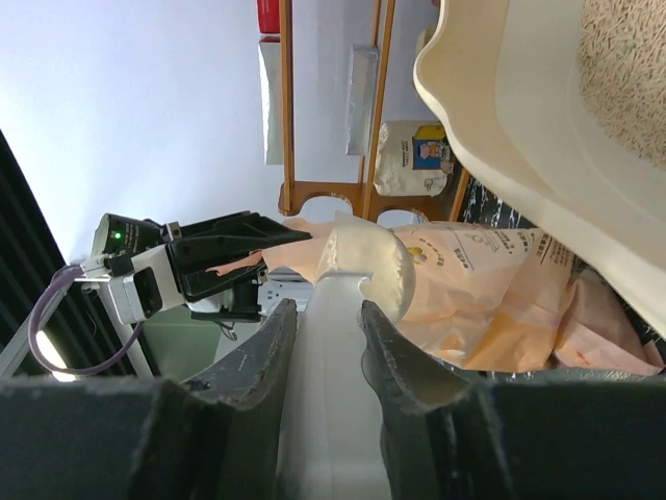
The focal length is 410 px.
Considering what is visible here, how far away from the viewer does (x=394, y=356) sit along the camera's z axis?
3.52 inches

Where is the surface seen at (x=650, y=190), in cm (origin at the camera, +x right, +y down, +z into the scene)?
(20.7, -4.2, 26.6)

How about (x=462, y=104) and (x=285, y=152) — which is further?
(x=285, y=152)

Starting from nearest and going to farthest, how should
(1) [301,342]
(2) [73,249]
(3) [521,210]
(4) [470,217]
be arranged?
1. (1) [301,342]
2. (3) [521,210]
3. (4) [470,217]
4. (2) [73,249]

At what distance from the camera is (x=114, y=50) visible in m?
0.755

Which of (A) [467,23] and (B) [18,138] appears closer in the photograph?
(A) [467,23]

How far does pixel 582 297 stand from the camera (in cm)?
31.6

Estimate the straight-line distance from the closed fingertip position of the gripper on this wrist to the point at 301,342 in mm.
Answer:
31

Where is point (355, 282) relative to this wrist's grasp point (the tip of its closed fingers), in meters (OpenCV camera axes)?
(0.009, -0.009, 0.004)

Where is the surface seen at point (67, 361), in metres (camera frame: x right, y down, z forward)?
(-2.018, 0.803, 3.013)

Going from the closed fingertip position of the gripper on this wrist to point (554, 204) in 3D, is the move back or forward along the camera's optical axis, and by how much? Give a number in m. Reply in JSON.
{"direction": "forward", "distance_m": 0.051}

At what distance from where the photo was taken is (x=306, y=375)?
10.8 cm

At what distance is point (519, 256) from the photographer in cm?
33.4

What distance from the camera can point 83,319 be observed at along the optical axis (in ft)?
10.282

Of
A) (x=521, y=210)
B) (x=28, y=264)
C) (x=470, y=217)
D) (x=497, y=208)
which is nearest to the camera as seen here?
(x=521, y=210)

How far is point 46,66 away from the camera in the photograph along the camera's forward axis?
776mm

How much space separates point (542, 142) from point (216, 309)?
571mm

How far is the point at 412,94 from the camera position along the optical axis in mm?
742

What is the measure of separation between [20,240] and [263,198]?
7.837 ft

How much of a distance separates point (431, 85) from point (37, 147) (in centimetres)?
93.2

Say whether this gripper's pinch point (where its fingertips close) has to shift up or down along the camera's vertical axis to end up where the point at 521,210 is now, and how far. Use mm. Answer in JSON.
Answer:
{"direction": "up", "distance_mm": 44}

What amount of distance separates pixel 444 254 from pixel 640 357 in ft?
0.507

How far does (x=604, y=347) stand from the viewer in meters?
0.300

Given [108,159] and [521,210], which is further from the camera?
[108,159]

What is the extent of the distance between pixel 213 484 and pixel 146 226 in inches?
16.85

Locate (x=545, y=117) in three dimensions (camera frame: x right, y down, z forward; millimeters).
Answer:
(179, -117, 346)

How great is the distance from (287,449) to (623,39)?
0.359 meters
